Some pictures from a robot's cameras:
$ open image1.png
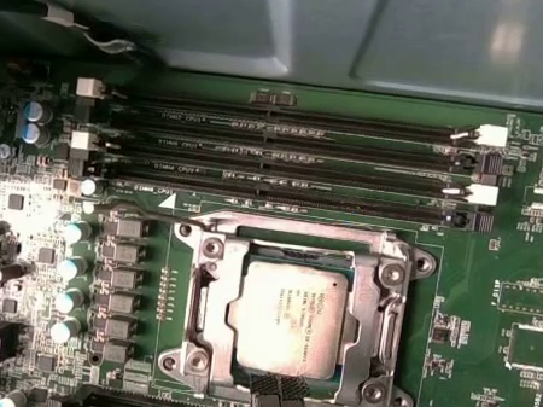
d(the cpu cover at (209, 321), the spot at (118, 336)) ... 0.038 metres
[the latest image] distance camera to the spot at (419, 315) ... 0.188 metres
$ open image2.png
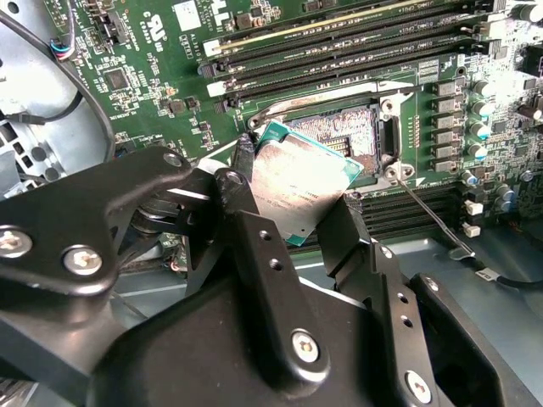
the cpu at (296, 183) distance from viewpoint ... 0.137 metres
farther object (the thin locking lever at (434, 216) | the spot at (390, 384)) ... the thin locking lever at (434, 216)
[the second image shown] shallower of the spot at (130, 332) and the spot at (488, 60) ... the spot at (130, 332)
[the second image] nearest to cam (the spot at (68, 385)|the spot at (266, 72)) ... the spot at (68, 385)
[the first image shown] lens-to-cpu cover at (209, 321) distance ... 0.185 metres
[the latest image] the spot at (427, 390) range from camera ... 0.068 metres
